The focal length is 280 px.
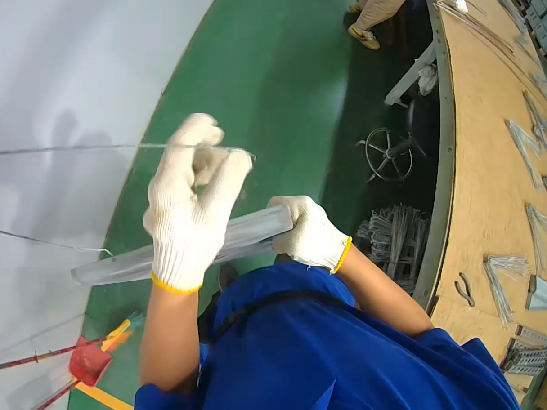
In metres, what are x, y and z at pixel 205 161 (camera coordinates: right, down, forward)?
(-0.071, -0.046, 0.284)

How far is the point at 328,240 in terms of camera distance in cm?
36.3

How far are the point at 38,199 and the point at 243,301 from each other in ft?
2.521

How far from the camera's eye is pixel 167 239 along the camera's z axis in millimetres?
226

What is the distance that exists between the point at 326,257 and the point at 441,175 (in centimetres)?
70.9

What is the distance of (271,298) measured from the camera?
0.449 m

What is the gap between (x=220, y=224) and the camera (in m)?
0.246

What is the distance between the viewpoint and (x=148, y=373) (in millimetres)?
259

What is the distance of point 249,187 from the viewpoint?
1.347 meters

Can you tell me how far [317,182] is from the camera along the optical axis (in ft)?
4.536

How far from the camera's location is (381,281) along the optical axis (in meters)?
0.358

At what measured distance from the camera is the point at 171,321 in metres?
0.253

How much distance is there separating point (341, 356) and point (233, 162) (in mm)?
225

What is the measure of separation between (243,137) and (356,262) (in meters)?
1.139

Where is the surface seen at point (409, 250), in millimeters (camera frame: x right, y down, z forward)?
(651, 197, 1187)

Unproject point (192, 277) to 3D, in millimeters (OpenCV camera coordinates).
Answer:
(-74, 68, 245)

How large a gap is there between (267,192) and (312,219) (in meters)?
0.971
